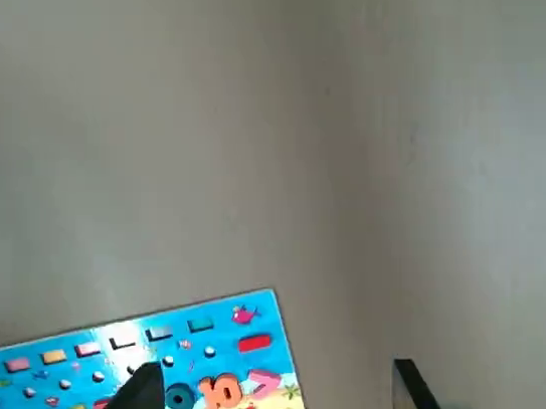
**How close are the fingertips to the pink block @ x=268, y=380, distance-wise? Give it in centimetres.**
Close to 28.0 cm.

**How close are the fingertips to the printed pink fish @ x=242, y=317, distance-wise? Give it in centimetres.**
Close to 25.2 cm.

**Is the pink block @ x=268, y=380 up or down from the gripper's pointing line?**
The gripper should go down.

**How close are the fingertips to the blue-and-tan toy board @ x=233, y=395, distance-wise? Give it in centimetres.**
Close to 29.3 cm.

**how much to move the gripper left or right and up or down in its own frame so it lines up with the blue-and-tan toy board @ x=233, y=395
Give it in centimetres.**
Shift 6.6 cm left and 15.4 cm down.

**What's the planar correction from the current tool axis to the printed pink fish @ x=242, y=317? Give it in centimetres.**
Shift 5.4 cm left and 6.7 cm down.

